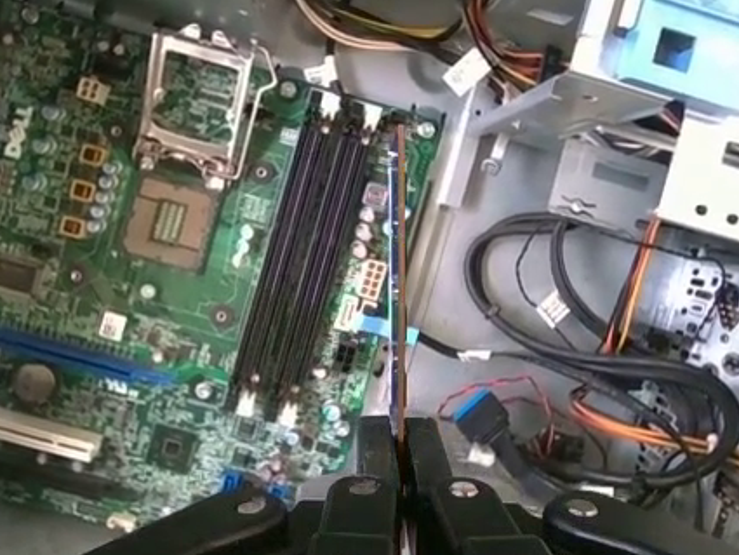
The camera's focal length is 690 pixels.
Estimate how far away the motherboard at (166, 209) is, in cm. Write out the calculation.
Actual span ≈ 24.9 cm
Edge pixels: (82, 517), (213, 37)
Span in pixels = sqrt((213 - 82)^2 + (517 - 37)^2) = 498 px
Distance from the camera = focal length * actual span / span in pixels = 690 * 24.9 / 498 = 34.5 cm
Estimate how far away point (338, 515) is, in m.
0.103
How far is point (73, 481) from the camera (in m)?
0.345
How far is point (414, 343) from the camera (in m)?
0.366
